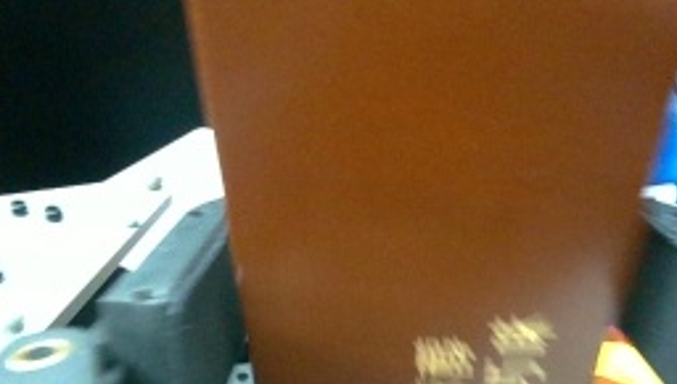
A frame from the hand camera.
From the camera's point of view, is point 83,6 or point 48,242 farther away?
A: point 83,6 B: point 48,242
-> A
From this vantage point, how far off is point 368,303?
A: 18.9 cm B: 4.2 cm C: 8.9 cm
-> C
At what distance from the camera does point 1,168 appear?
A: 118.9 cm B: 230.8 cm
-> A
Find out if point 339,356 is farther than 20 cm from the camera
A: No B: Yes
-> A
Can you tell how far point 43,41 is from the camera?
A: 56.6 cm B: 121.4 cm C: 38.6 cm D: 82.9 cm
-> B
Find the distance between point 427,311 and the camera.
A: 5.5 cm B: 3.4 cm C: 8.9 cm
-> C
